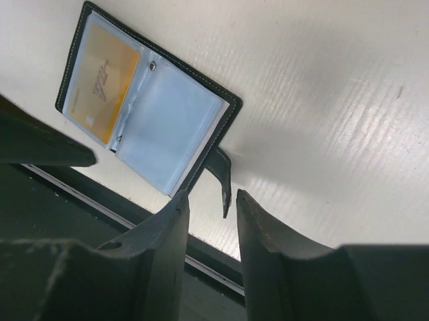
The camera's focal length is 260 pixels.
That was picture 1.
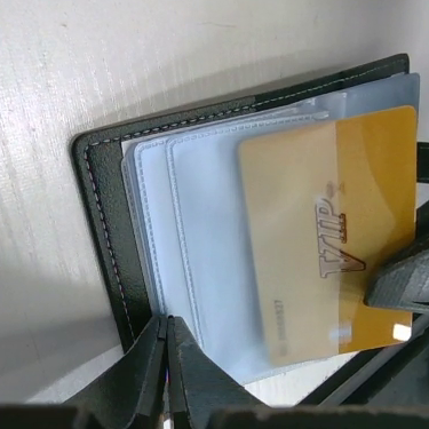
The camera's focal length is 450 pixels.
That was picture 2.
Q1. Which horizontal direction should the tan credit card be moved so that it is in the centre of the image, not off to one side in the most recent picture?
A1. left

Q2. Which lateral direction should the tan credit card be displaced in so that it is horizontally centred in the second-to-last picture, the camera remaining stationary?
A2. right

